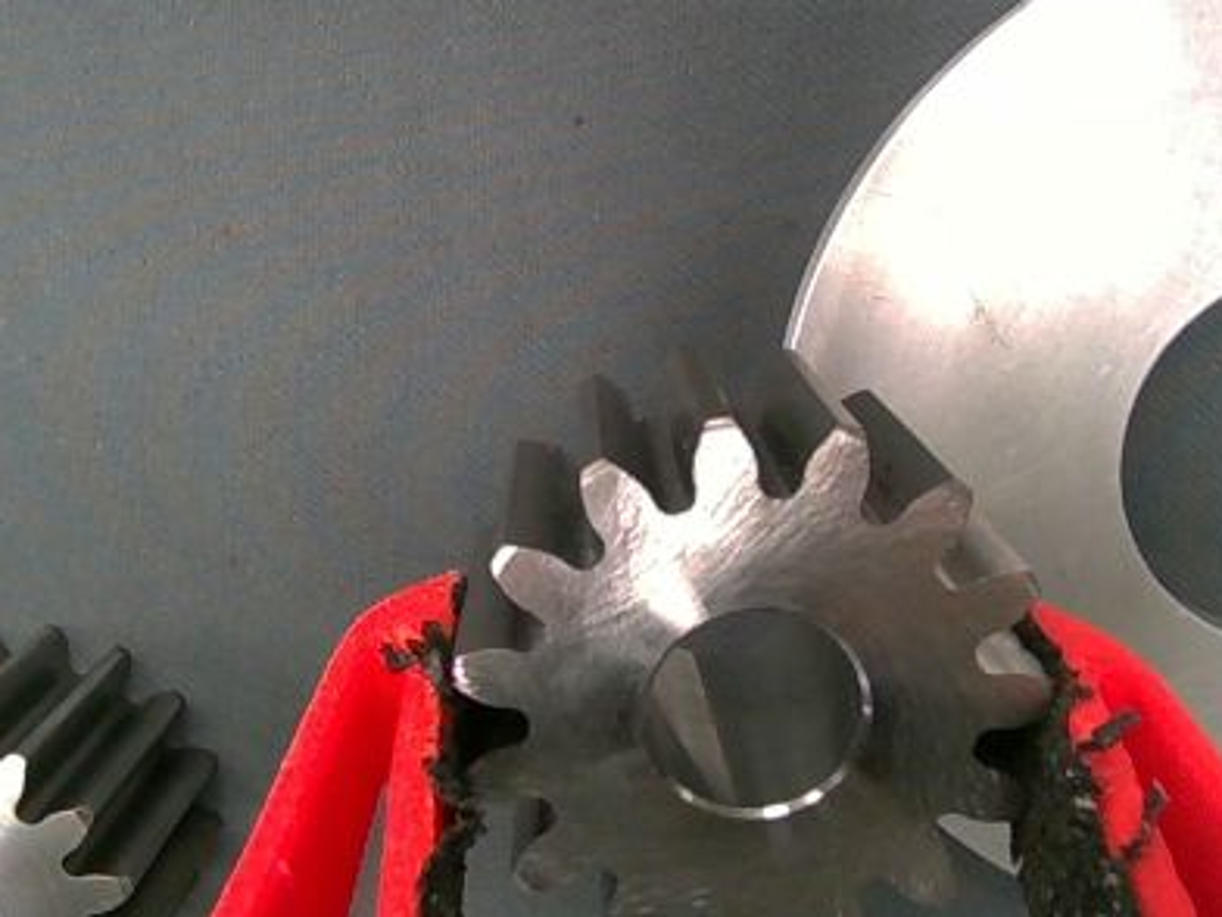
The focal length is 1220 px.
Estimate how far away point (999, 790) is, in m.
0.085
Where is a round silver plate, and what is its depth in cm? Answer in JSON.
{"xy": [1123, 160], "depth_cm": 14.9}
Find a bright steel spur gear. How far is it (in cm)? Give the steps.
Location: (874, 603)
Edges: (684, 905), (834, 403)
Span in pixels = sqrt((834 - 684)^2 + (905 - 403)^2) = 524 px
Real span ≈ 3.8 cm
Depth = focal length * real span / span in pixels = 1220 * 3.8 / 524 = 8.8 cm
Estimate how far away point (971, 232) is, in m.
0.152
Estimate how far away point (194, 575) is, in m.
0.174
